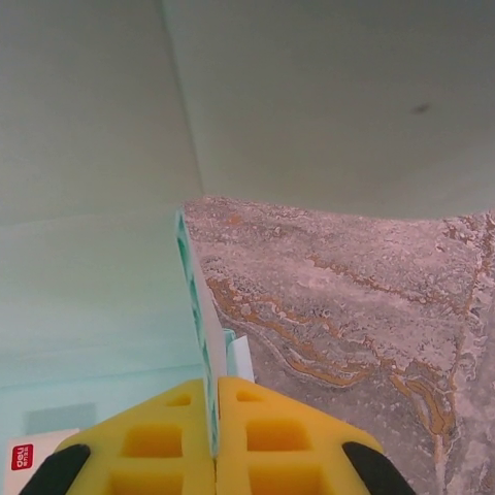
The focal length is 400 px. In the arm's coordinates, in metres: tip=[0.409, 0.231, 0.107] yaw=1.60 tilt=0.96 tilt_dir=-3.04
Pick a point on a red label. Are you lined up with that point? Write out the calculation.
Red label: at (22, 453)
Where the gripper would land, going straight down: (237, 432)
Error right in the image: about -0.088 m
Error up in the image: about -0.007 m
Image right, in the arm's axes = (cos(yaw), sin(yaw)) = (cos(1.60), sin(1.60)) = (-0.029, 1.000)
Image up, in the arm's axes = (-sin(yaw), cos(yaw)) = (-1.000, -0.029)
Move = error right * image right + error up * image up = -0.088 * (-0.029, 1.000) + (-0.007) * (-1.000, -0.029) = (0.010, -0.088) m
Goal = tip + move = (0.409, 0.231) + (0.010, -0.088) = (0.419, 0.143) m
Distance to move = sqrt(0.010^2 + (-0.088)^2) = 0.089 m
Lined up (within 0.02 m)? 0.089 >= 0.02, so no
